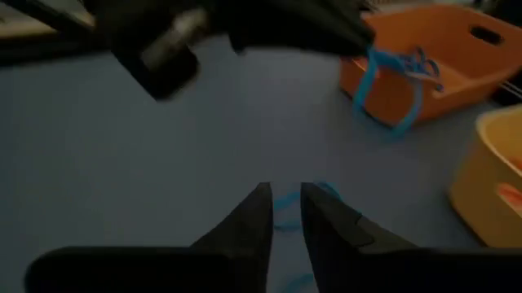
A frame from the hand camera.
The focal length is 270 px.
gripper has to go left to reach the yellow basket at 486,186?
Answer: Nope
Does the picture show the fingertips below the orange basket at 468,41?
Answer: Yep
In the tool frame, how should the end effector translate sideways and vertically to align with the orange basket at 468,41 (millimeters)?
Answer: 271 mm right, 67 mm up
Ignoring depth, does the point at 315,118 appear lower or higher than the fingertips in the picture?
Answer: Higher
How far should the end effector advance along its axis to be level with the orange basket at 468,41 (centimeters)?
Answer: 29.2 cm
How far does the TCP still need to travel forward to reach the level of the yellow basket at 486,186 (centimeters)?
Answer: 7.1 cm
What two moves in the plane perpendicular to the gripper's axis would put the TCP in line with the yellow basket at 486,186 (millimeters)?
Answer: 150 mm right, 37 mm down
